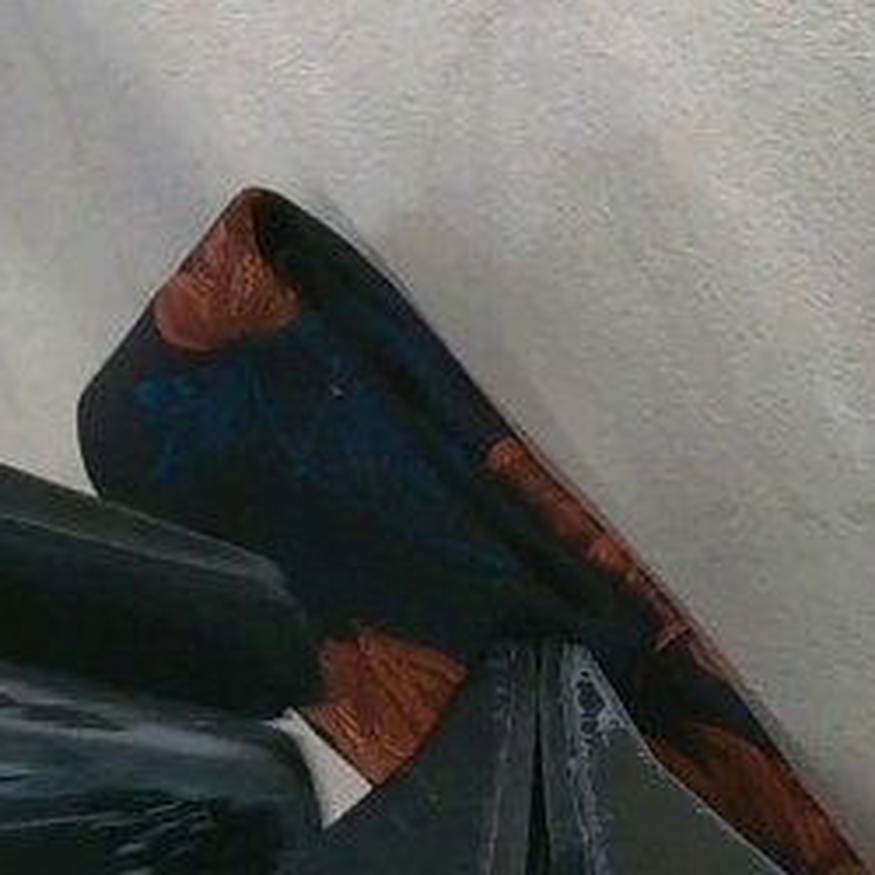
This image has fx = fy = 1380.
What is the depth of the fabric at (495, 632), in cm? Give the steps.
Real size ≈ 3.9 cm
Edge pixels: (354, 763), (609, 529)
Size in the image = sqrt((609 - 354)^2 + (763 - 529)^2) = 346 px
Distance from the camera = focal length * real size / size in the image = 1380 * 3.9 / 346 = 15.6 cm
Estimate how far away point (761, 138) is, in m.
0.142
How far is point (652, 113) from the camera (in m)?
0.148
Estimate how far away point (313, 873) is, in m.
0.087
